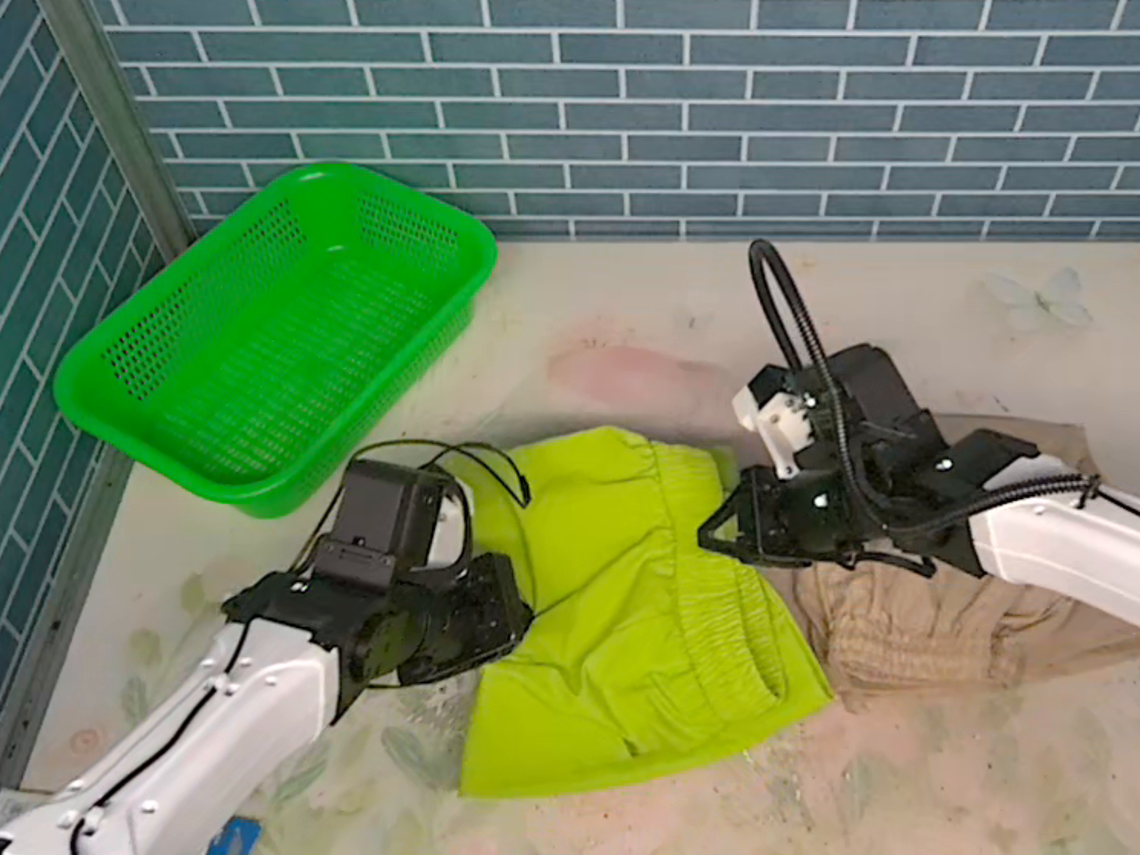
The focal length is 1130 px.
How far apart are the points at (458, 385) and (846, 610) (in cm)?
45.1
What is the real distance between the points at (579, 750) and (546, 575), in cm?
13.5
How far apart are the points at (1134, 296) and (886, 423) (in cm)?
64.2
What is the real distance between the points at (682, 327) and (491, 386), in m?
0.21
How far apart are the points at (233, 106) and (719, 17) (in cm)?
50.8
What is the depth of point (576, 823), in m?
0.86
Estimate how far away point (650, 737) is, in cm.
82.5
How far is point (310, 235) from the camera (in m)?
1.21
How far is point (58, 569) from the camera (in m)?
1.04
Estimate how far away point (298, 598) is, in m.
0.63
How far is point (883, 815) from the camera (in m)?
0.85
